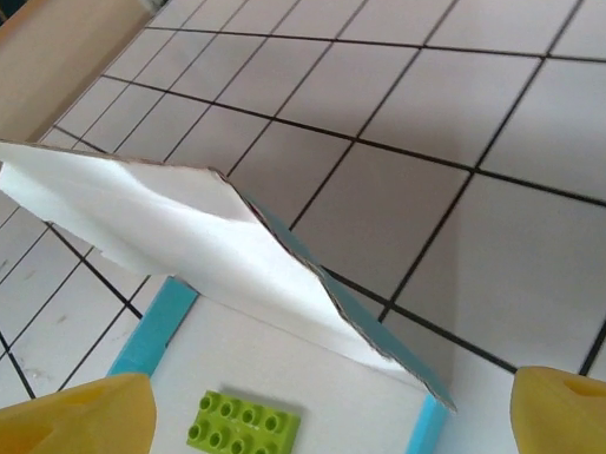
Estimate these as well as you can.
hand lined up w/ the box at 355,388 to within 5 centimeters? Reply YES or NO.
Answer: NO
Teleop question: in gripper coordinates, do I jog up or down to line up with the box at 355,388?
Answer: down
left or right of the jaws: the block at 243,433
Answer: left
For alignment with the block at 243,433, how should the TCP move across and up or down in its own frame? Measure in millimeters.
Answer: 44 millimeters to the left, 143 millimeters down
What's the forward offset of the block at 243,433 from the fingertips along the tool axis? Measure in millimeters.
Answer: ~107 millimeters
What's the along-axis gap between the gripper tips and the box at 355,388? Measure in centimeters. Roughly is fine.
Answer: ~12 centimeters
